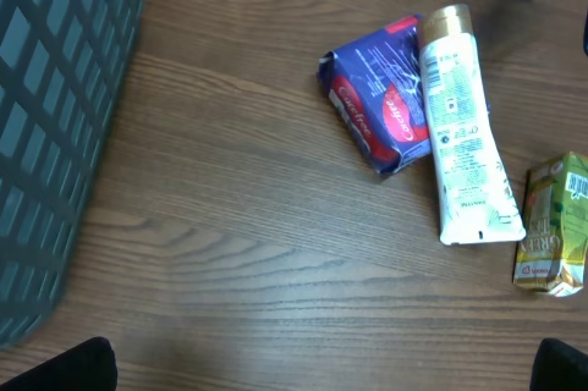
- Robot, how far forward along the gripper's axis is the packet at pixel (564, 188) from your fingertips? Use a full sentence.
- Counting only the direction the gripper points, the packet at pixel (564, 188) is ahead of the jaw tips by 279 mm.
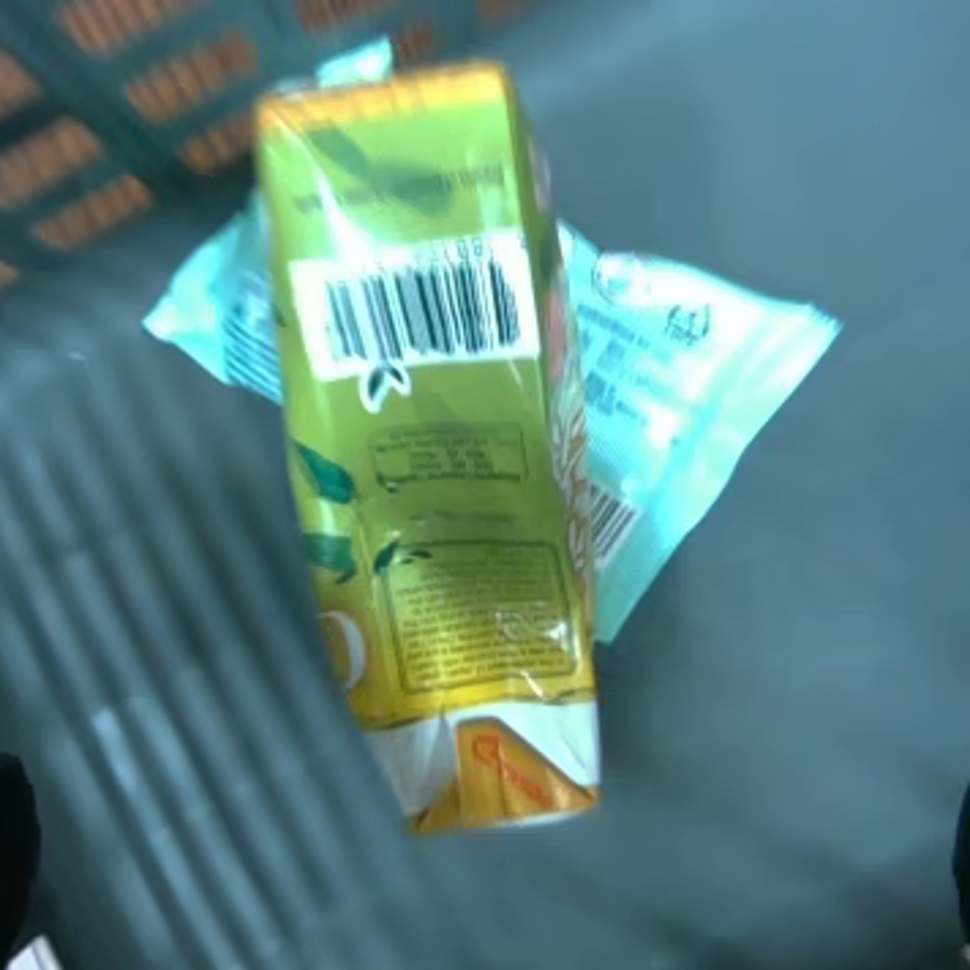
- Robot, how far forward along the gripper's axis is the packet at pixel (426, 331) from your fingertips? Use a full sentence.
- Counting only the direction the gripper points, the packet at pixel (426, 331) is ahead of the jaw tips by 70 mm.
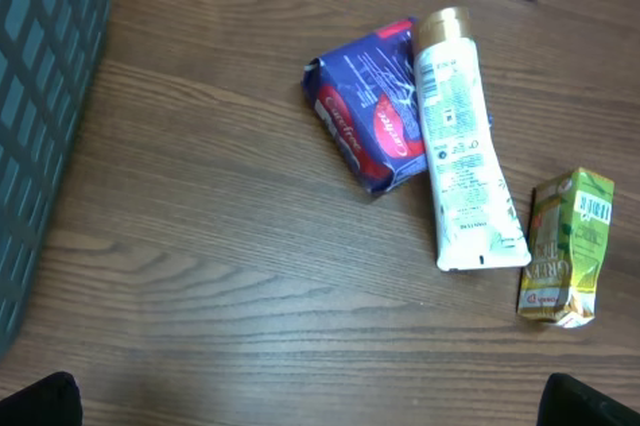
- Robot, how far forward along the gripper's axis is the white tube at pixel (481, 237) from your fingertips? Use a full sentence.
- Counting only the direction the gripper points, the white tube at pixel (481, 237) is ahead of the jaw tips by 257 mm.
